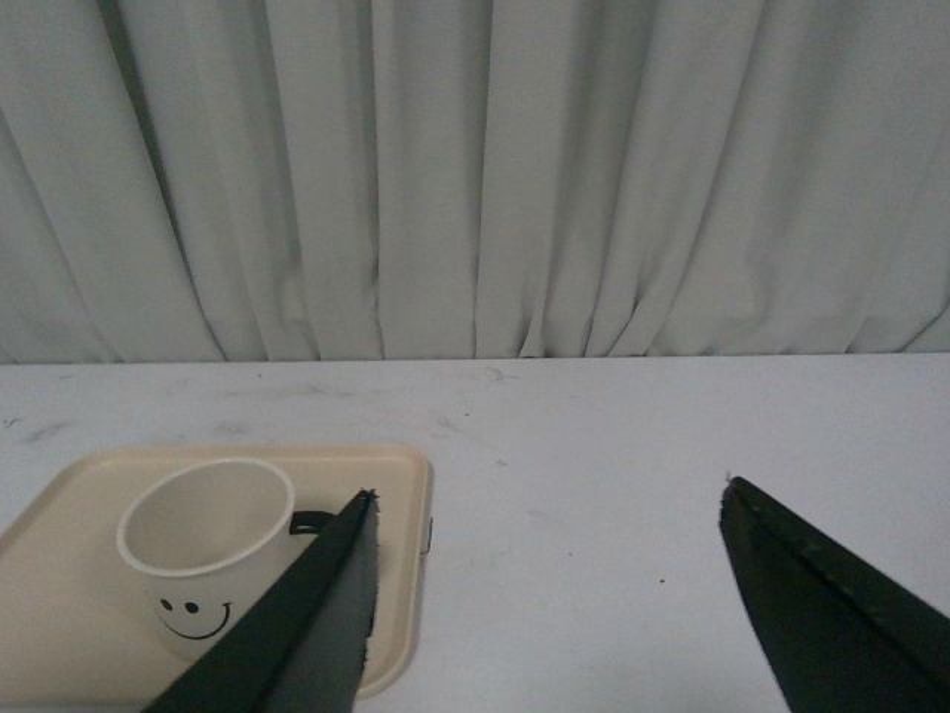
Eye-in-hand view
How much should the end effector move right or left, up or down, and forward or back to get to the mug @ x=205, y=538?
left 18.1 cm; down 21.4 cm; forward 19.1 cm
